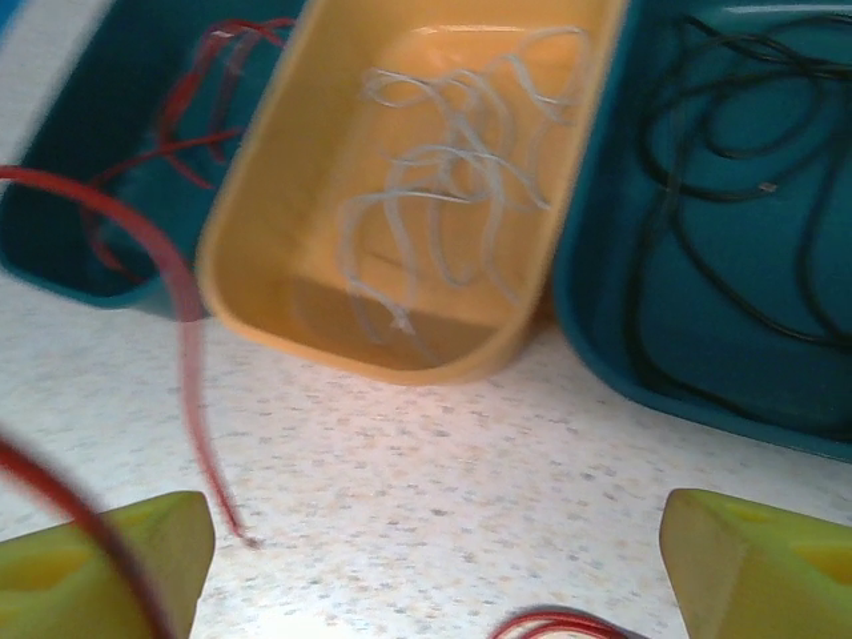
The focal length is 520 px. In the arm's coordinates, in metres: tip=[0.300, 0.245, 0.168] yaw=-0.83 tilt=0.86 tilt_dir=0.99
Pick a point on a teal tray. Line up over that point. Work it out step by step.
Teal tray: at (599, 292)
Going straight down, the gripper lands at: (531, 521)
Offset right in the picture ≈ 0.041 m
Offset up in the picture ≈ 0.102 m
Picture right, in the arm's axes = (cos(yaw), sin(yaw)) = (cos(-0.83), sin(-0.83)) = (0.675, -0.738)
Picture up, in the arm's axes = (-sin(yaw), cos(yaw)) = (0.738, 0.675)
Move = offset right · picture right + offset up · picture up = 0.041 · (0.675, -0.738) + 0.102 · (0.738, 0.675) = (0.103, 0.039) m
New position = tip + move = (0.300, 0.245) + (0.103, 0.039) = (0.403, 0.284) m
Distance to move = √(0.103² + 0.039²) = 0.110 m
Lined up before moving (within 0.02 m)? 0.110 ≥ 0.02, so no
